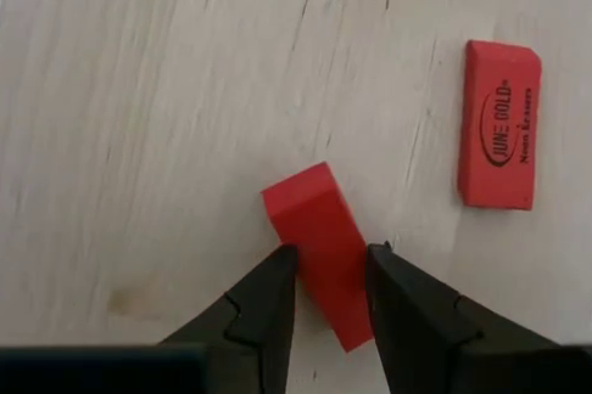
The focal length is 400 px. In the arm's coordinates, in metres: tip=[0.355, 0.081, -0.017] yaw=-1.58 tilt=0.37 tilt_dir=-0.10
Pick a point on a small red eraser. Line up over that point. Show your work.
Small red eraser: pixel (316, 217)
Going straight down, the gripper lands at: (333, 264)
Error right in the picture ~ -0.006 m
Error up in the picture ~ 0.013 m
Picture right, in the arm's axes = (cos(yaw), sin(yaw)) = (cos(-1.58), sin(-1.58)) = (-0.009, -1.000)
Picture up, in the arm's axes = (-sin(yaw), cos(yaw)) = (1.000, -0.009)
Move = error right * picture right + error up * picture up = -0.006 * (-0.009, -1.000) + 0.013 * (1.000, -0.009) = (0.013, 0.006) m
Goal = tip + move = (0.355, 0.081) + (0.013, 0.006) = (0.368, 0.087) m
Distance to move = sqrt(0.013**2 + 0.006**2) = 0.014 m
Lined up to begin with (within 0.02 m)? 0.014 < 0.02, so yes
